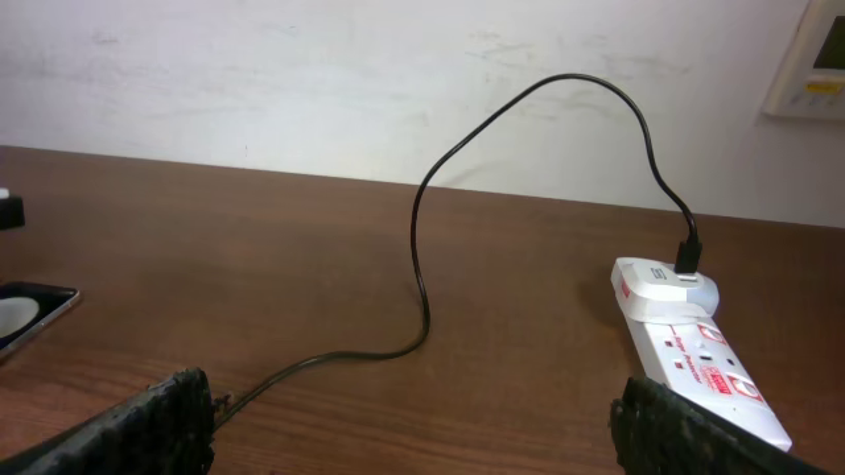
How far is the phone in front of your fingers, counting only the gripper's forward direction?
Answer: 23.0 centimetres
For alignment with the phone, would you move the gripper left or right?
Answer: Left
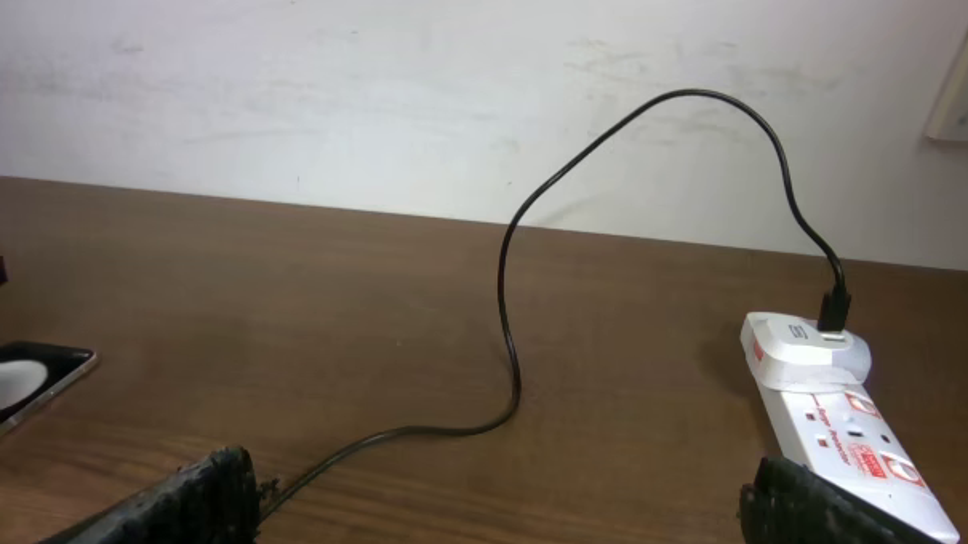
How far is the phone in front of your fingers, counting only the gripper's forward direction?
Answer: 23.1 centimetres
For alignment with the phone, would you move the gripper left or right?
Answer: Left
